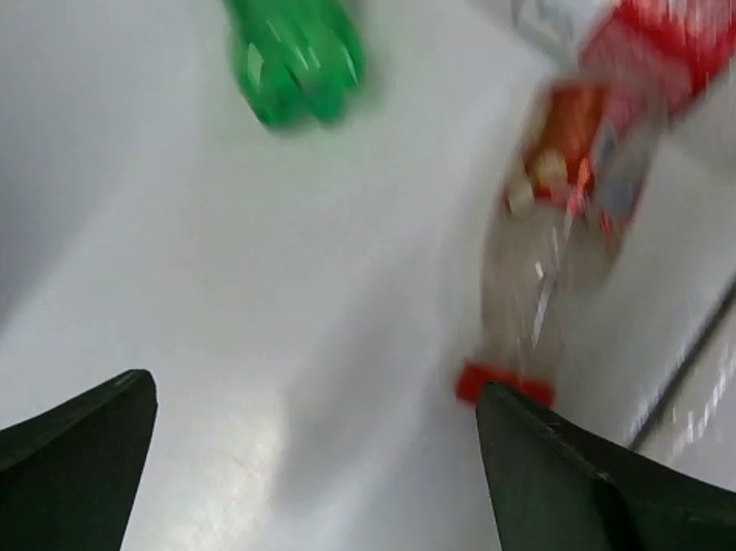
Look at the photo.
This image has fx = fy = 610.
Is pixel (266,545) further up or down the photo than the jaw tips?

down

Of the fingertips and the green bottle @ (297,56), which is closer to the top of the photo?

the green bottle @ (297,56)

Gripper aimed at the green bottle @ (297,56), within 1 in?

yep

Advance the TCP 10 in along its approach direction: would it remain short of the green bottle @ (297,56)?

nope

